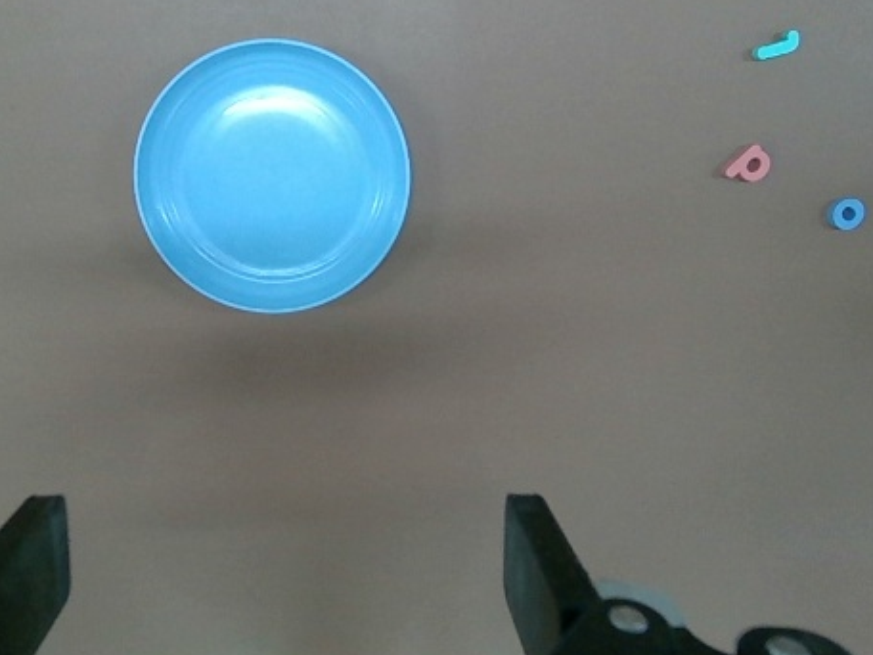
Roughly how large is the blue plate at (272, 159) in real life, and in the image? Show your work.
Actual size ~ 19.6 cm
Edge pixels: (134, 176), (408, 176)
Size in pixels = 408 - 134 = 274 px
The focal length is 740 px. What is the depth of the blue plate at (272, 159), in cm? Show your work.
Depth = focal length * actual size / size in pixels = 740 * 19.6 / 274 = 52.9 cm
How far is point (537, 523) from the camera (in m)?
0.13
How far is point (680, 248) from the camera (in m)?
0.58
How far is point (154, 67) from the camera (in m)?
0.54
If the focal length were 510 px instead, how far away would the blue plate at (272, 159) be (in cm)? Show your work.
Depth = focal length * actual size / size in pixels = 510 * 19.6 / 274 = 36.5 cm
